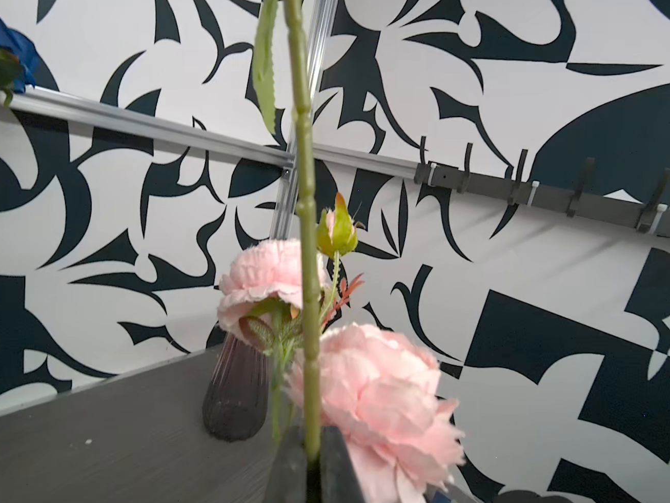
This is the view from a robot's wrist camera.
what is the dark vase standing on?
it's standing on a dark grey surface that looks like a tabletop.
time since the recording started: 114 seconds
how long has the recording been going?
114 seconds
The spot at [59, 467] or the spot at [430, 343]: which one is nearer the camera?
The spot at [59, 467]
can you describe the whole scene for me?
a gripper is in front of a dark grey surface with pink artificial-looking flowers and a dark vase nearby. the walls behind have a bold black and white pattern, with metal rails and a row of dark hooks. a bit of a blue flower also shows at the left edge.
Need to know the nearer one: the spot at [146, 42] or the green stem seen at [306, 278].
The green stem seen at [306, 278]
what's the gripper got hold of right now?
a green flower stem
